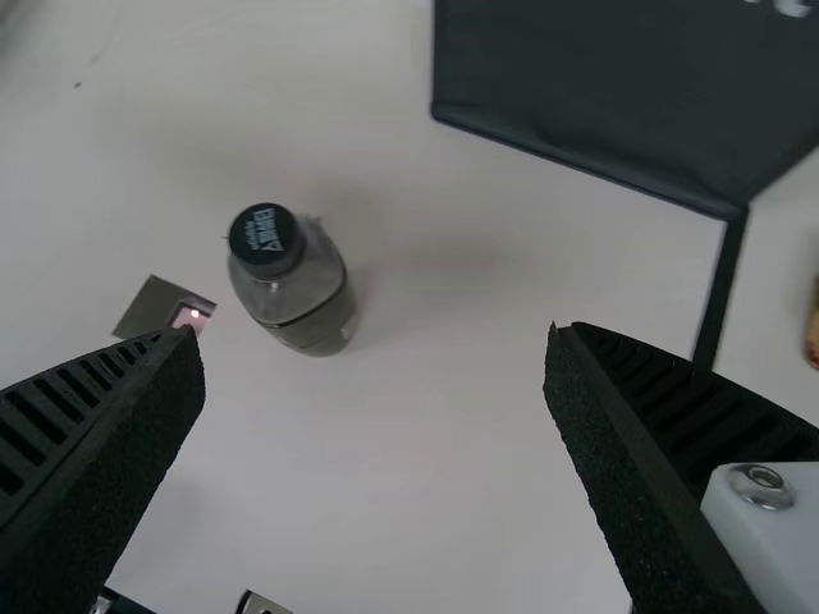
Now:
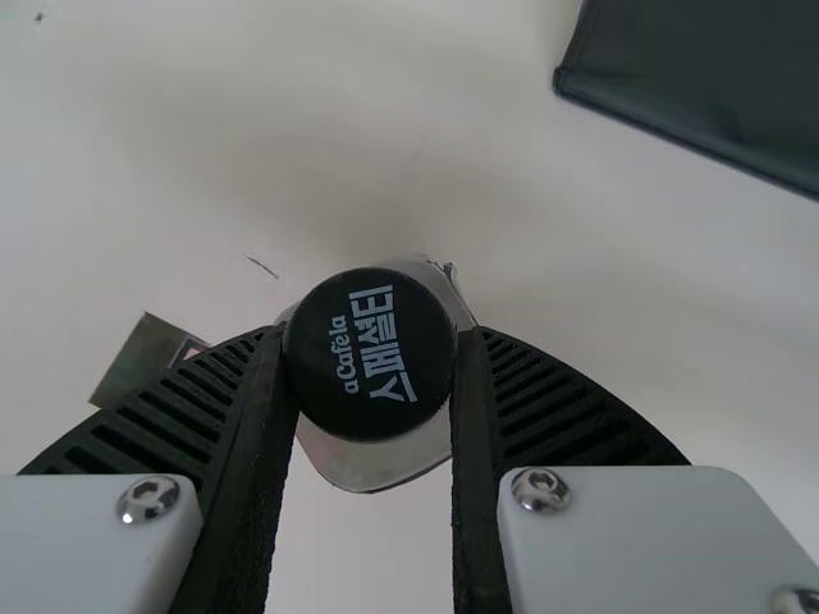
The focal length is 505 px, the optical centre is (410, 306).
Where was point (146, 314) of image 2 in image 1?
[152, 276]
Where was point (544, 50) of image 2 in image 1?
[427, 90]
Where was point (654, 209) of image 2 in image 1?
[501, 192]
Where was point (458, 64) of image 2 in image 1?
[367, 103]
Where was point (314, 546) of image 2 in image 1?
[265, 421]
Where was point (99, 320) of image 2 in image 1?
[120, 282]
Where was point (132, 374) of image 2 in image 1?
[142, 316]
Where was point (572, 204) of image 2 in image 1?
[444, 191]
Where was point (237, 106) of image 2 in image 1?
[214, 138]
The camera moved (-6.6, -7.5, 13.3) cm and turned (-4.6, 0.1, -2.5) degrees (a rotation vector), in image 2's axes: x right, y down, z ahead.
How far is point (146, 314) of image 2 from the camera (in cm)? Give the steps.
In image 1: (152, 276)
Lens distortion: small
Corrected for the turn = (152, 276) rotated by (4.6, -0.1, 2.5) degrees = (151, 224)
Disparity in y = 224 - 314 = -90 px
Pixels from centre = 224 - 306 = -82 px
Depth = (focal length · move down - pixels from centre · move ahead) / disparity = (505 · (-7.5) - (-82) · 13.3) / (-90) = (-3787.5 - (-1090.6)) / (-90) = -2696.9 / (-90) = 30.0 cm
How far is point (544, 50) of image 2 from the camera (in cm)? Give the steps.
In image 1: (427, 90)
Lens distortion: small
Corrected for the turn = (427, 90) rotated by (4.6, -0.1, 2.5) degrees = (437, 41)
Disparity in x = 437 - 544 = -107 px
Pixels from centre = 437 - 410 = 27 px
Depth = (focal length · move right - pixels from centre · move ahead) / disparity = (505 · (-6.6) - 27 · 13.3) / (-107) = (-3333 - 359.1) / (-107) = -3692.1 / (-107) = 34.5 cm
